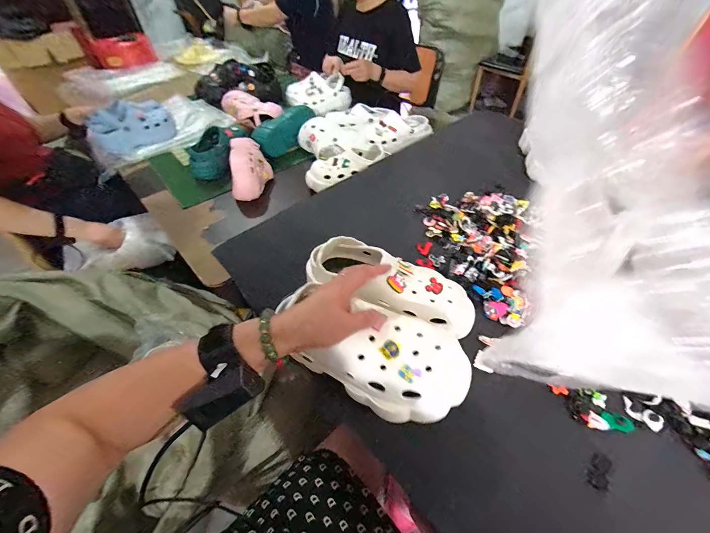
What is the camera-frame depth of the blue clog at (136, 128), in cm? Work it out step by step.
Opposite edges: (91, 140), (168, 110)
Physical size across the view ~ 29.0 cm
Size in pixels = sqrt((168 - 91)**2 + (140 - 110)**2) = 83 px
Focal length ~ 300 px
Depth = focal length * physical size / size in pixels = 300 * 29.0 / 83 = 104.8 cm
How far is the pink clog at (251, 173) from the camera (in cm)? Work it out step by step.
Opposite edges: (248, 137), (248, 202)
Physical size across the view ~ 19.3 cm
Size in pixels = 202 - 137 = 65 px
Depth = focal length * physical size / size in pixels = 300 * 19.3 / 65 = 89.1 cm
